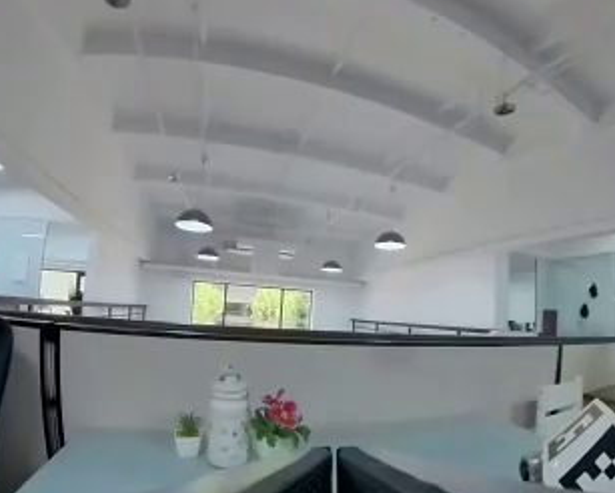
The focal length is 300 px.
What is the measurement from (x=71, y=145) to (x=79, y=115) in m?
0.36

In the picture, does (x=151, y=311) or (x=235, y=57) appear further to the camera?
(x=151, y=311)

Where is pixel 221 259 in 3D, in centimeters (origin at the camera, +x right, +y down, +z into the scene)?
(-175.7, 24.1, 608.3)

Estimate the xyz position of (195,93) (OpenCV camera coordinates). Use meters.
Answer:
(-1.390, -1.933, 3.579)

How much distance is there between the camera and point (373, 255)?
23.278 ft

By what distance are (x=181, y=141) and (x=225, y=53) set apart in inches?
67.56

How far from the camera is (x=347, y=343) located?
784mm

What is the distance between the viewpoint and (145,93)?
11.415ft

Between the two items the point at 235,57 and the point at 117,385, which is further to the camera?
the point at 235,57

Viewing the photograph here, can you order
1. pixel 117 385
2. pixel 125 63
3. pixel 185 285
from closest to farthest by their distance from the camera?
pixel 117 385, pixel 125 63, pixel 185 285

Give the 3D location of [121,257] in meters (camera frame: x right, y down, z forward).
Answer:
(-3.385, 0.111, 5.088)

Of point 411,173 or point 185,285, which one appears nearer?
point 411,173

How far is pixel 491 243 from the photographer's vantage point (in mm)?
4202

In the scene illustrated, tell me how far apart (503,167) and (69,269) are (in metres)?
7.00

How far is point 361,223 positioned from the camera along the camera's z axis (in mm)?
6324

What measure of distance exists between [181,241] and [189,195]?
38.18 inches

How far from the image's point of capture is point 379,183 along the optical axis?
5.42 metres

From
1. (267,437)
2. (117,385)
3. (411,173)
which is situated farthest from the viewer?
(411,173)

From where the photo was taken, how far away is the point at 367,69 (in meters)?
3.26

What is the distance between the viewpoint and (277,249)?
628.4cm

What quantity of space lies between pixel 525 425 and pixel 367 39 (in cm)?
342.3

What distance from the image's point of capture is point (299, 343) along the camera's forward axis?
0.75 m

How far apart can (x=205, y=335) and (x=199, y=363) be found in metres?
0.07
